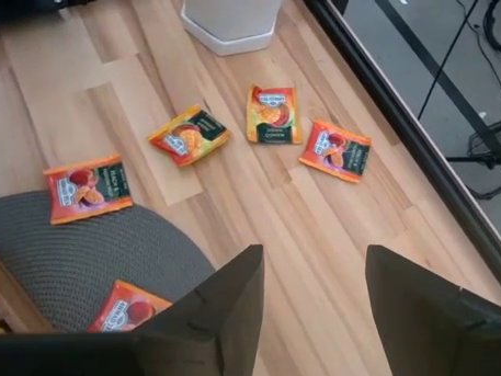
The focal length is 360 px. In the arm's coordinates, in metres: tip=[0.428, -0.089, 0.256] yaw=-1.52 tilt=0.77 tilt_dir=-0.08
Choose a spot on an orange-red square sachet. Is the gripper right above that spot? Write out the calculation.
Orange-red square sachet: pixel (338, 148)
Spot straight below the gripper: (263, 321)
Gap right in the picture ≈ 0.086 m
Gap up in the picture ≈ 0.198 m
Picture right, in the arm's axes = (cos(yaw), sin(yaw)) = (cos(-1.52), sin(-1.52)) = (0.051, -0.999)
Picture up, in the arm's axes = (-sin(yaw), cos(yaw)) = (0.999, 0.051)
Move = gap right × picture right + gap up × picture up = 0.086 × (0.051, -0.999) + 0.198 × (0.999, 0.051) = (0.202, -0.076) m
New position = tip + move = (0.428, -0.089) + (0.202, -0.076) = (0.630, -0.165) m
Length of the move = √(0.202² + (-0.076)²) = 0.216 m
Lined up (within 0.02 m)? 0.216 ≥ 0.02, so no
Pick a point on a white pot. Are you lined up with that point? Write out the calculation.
White pot: pixel (230, 25)
Spot straight below the gripper: (263, 321)
Gap right in the picture ≈ -0.050 m
Gap up in the picture ≈ 0.329 m
Picture right, in the arm's axes = (cos(yaw), sin(yaw)) = (cos(-1.52), sin(-1.52)) = (0.051, -0.999)
Picture up, in the arm's axes = (-sin(yaw), cos(yaw)) = (0.999, 0.051)
Move = gap right × picture right + gap up × picture up = -0.050 × (0.051, -0.999) + 0.329 × (0.999, 0.051) = (0.326, 0.067) m
New position = tip + move = (0.428, -0.089) + (0.326, 0.067) = (0.754, -0.022) m
Length of the move = √(0.326² + 0.067²) = 0.333 m
Lined up (within 0.02 m)? 0.333 ≥ 0.02, so no
